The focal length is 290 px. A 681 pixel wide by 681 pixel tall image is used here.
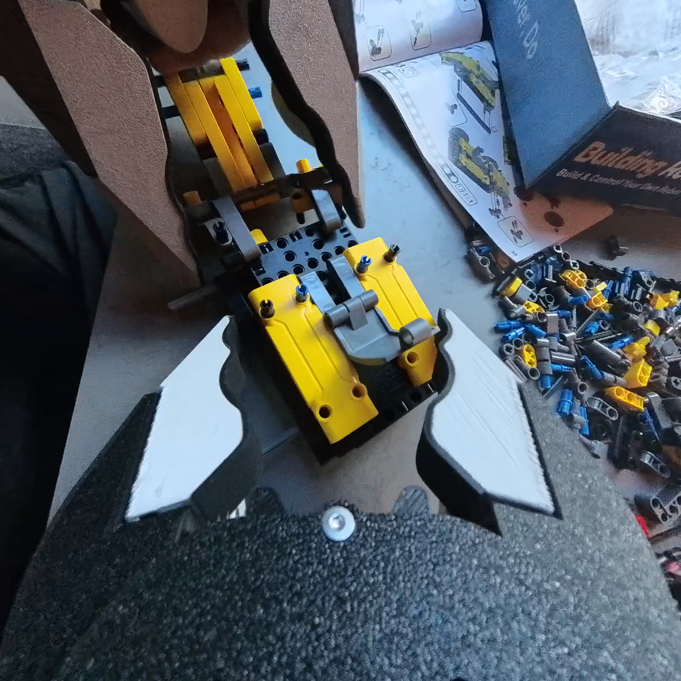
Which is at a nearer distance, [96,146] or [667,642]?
[667,642]

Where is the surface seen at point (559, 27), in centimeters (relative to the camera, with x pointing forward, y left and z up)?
(17.5, -13.4, 19.1)

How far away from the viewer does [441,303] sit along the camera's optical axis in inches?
6.99

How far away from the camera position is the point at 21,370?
0.169m

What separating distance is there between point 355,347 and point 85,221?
0.260 m

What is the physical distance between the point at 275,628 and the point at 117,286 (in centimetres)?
16.5

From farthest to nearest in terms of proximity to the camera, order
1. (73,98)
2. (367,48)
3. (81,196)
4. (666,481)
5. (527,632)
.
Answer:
(81,196) → (367,48) → (666,481) → (73,98) → (527,632)

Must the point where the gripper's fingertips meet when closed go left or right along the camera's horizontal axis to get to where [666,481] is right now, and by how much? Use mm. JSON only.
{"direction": "right", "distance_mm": 195}

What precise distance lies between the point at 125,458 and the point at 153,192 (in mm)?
93

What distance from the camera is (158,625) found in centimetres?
4.0

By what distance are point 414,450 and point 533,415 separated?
0.272ft

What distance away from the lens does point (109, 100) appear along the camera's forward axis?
8.8 centimetres

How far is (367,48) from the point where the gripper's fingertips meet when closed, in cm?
20.6

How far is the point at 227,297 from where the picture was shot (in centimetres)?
13.7

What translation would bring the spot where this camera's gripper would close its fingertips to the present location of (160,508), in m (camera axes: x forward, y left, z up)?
(-0.095, 0.036, -0.048)

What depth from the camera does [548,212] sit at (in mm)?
208

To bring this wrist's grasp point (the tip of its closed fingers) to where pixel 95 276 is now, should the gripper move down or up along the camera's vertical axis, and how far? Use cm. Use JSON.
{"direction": "up", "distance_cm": 3.6}

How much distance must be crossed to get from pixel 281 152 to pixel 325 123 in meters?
0.079

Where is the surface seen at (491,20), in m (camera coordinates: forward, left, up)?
(0.235, -0.124, 0.263)

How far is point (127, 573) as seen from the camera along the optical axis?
4.8cm

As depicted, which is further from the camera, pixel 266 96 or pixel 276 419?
pixel 266 96

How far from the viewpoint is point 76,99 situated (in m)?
0.085

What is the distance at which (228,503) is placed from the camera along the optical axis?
6.7cm

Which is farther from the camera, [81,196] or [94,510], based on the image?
[81,196]

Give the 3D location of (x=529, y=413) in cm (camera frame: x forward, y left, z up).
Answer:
(8.0, -5.3, -2.0)

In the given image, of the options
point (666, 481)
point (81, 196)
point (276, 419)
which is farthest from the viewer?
point (81, 196)

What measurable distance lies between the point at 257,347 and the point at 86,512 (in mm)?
92
